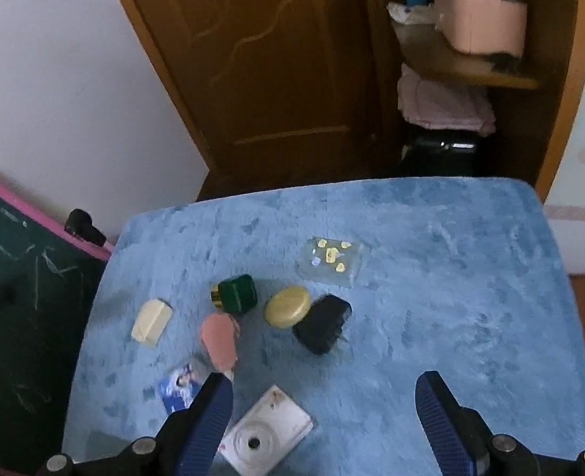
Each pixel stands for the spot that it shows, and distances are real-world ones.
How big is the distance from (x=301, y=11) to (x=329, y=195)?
0.896 m

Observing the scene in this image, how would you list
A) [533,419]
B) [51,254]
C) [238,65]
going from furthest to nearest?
[238,65] > [51,254] > [533,419]

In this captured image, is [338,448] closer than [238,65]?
Yes

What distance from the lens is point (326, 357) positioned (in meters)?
0.314

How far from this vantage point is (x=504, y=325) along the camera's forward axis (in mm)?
276

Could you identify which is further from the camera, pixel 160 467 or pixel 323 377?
pixel 323 377

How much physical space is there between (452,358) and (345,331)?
0.112 m

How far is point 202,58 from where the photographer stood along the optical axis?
1151 millimetres

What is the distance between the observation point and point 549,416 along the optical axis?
0.206 m

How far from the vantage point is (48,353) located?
0.473 meters

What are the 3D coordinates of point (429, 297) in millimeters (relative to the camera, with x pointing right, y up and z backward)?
(142, -60, -321)

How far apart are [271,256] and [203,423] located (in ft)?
1.076

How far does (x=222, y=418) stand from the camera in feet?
0.323

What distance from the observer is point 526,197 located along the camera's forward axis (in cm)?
36.0

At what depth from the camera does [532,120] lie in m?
0.577

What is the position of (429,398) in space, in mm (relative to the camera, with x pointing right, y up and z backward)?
(42, -48, -86)

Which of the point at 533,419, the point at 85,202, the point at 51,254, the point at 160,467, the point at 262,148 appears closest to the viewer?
the point at 160,467

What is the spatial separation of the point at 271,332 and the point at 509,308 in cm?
25.9

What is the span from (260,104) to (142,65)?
0.525 meters

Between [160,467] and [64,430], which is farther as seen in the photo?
[64,430]

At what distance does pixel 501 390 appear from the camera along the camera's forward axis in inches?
9.44

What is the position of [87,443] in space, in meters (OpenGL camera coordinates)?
(-0.287, -0.256, -0.318)

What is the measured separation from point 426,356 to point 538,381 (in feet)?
0.395
